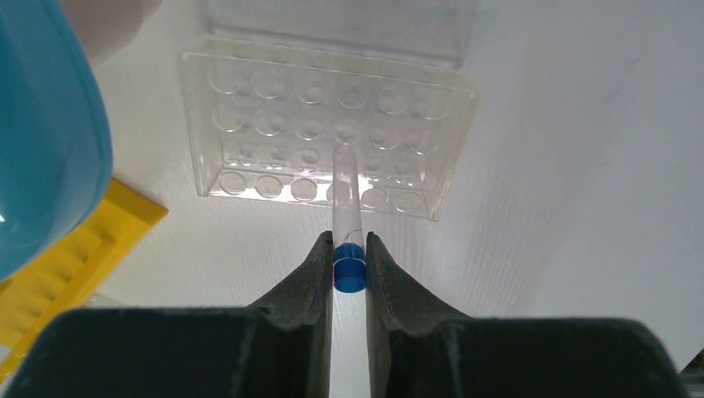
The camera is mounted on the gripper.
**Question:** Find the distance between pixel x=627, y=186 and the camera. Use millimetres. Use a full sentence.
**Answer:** The z-distance from the camera to pixel x=627, y=186 is 235 millimetres.

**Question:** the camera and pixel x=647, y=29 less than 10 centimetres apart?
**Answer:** Nope.

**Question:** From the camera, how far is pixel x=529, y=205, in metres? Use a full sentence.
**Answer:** The range from the camera to pixel x=529, y=205 is 0.244 metres.

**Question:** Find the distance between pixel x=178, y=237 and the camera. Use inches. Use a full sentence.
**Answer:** The estimated depth of pixel x=178, y=237 from the camera is 10.3 inches.

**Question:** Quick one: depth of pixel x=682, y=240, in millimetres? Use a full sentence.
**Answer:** Looking through the camera, pixel x=682, y=240 is about 265 millimetres away.

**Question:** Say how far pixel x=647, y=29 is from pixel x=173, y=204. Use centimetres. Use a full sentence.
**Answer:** As the crow flies, pixel x=647, y=29 to pixel x=173, y=204 is 29.2 centimetres.

